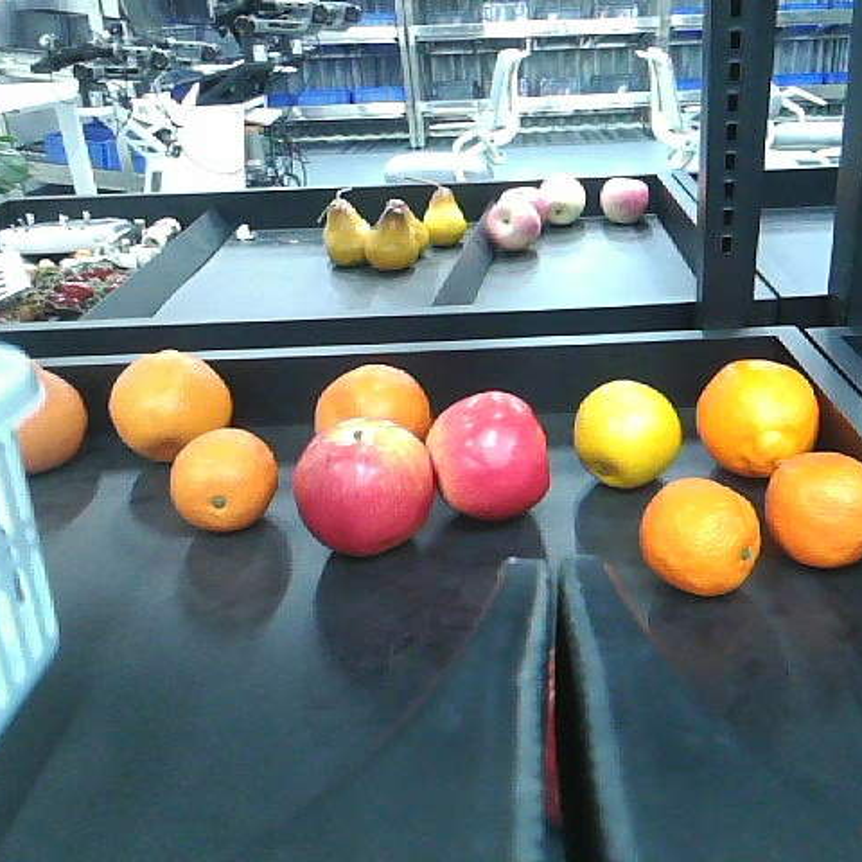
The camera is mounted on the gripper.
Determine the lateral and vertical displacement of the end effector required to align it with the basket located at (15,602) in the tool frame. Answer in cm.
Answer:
Move 22.7cm to the left and 14.5cm down.
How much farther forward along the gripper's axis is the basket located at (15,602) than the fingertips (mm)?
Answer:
Close to 231mm.
